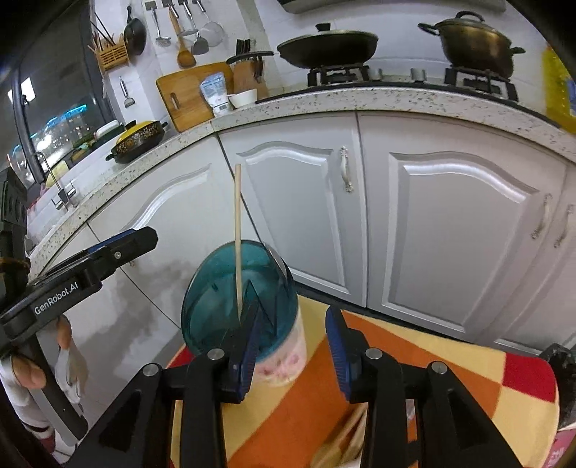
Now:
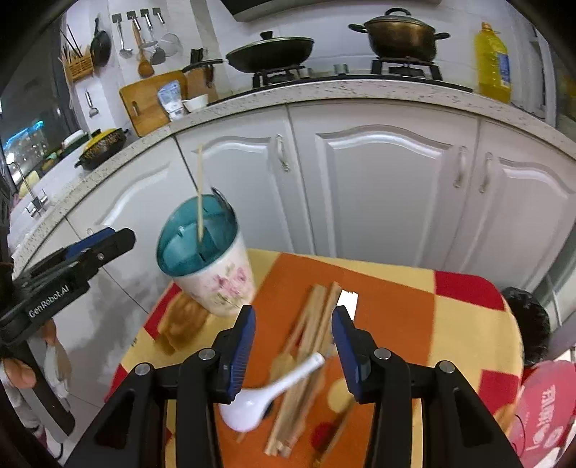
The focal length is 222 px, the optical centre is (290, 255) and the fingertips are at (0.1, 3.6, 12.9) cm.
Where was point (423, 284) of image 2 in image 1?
[492, 371]
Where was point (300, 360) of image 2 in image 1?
[349, 453]
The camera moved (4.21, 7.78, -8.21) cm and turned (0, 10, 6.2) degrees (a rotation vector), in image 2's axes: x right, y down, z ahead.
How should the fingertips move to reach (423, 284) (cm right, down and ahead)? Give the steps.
In image 1: (492, 371)
Lens distortion: too large to triangulate
Depth ≈ 28.3 cm
Right of the camera ≈ 19.6 cm
Down from the camera ≈ 4.2 cm
From the fingertips = (right, down, depth) - fingertips = (19.6, 4.2, 28.3) - (0.1, 3.6, 12.9) = (19.5, 0.6, 15.4) cm
Between the fingers? no
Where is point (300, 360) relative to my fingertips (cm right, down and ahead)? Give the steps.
In image 1: (349, 453)
Lens distortion: too large to triangulate
Depth ≈ 24.6 cm
Right of the camera ≈ 1.3 cm
Down from the camera ≈ 12.6 cm
From the fingertips = (right, down, depth) - fingertips = (1.3, 12.6, 24.6) - (0.1, 3.6, 12.9) = (1.2, 9.0, 11.7) cm
Between the fingers? no
